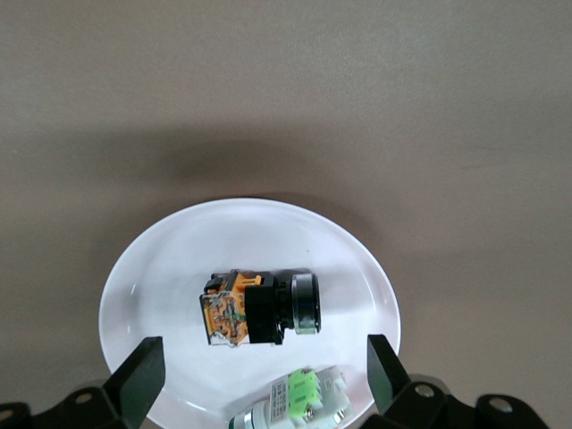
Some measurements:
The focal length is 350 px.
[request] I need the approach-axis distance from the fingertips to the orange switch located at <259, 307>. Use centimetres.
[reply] 3.0 cm
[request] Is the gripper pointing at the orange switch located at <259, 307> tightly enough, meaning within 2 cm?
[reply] yep
